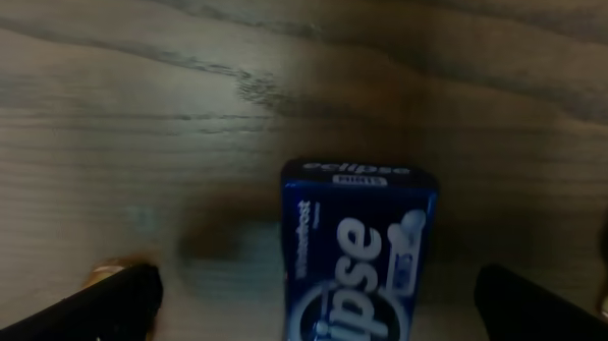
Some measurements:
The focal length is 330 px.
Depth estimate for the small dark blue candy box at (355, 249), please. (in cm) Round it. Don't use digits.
Eight centimetres

